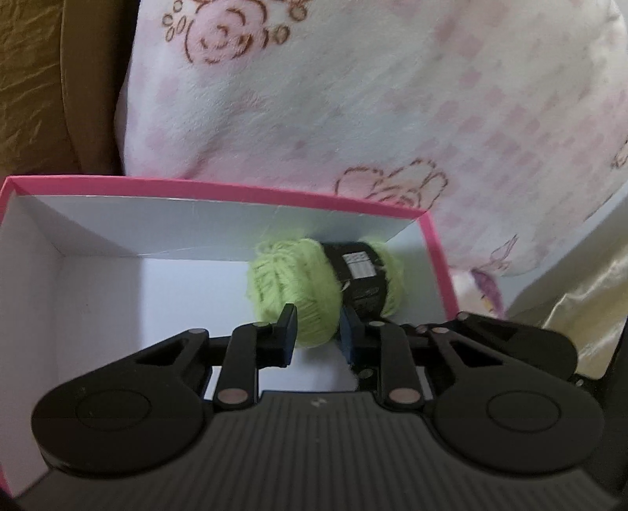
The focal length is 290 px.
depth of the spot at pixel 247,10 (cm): 10
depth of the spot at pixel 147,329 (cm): 17
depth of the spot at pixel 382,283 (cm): 19
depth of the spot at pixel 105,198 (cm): 13
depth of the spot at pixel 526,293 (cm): 50
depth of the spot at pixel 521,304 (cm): 49
